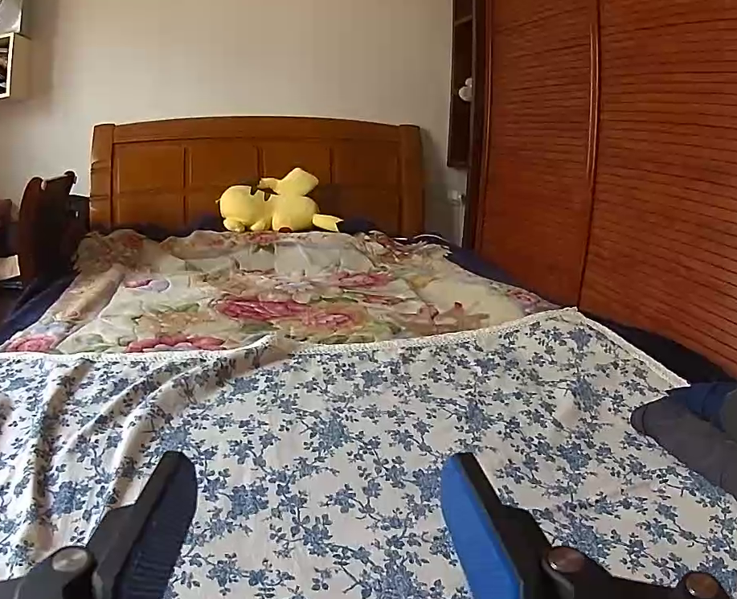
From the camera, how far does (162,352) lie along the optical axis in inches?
34.75

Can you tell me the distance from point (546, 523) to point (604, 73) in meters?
1.185

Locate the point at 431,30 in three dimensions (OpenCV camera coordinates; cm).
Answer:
(32.3, -128.5, 211.1)

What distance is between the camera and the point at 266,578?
16.16 inches

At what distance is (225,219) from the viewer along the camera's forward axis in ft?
5.912

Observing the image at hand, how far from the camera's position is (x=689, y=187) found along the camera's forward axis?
0.930 meters

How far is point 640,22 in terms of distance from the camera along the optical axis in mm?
976

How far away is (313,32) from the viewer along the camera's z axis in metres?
1.978

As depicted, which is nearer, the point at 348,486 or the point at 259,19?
the point at 348,486

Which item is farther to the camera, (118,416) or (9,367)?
(9,367)

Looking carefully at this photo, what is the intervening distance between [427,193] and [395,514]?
77.41 inches

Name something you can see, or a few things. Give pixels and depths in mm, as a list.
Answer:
- yellow plush toy (272, 202): 1880 mm
- wooden headboard (181, 162): 1897 mm
- rose-patterned quilt (293, 299): 1312 mm
- bed (325, 483): 573 mm

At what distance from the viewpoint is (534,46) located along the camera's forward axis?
1.471 m

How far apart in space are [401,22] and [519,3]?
714 mm

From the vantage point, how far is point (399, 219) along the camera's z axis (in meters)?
2.189

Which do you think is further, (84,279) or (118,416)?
(84,279)

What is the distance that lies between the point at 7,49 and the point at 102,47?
43.3cm

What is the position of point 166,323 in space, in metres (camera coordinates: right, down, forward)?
(-0.459, 0.051, 1.061)
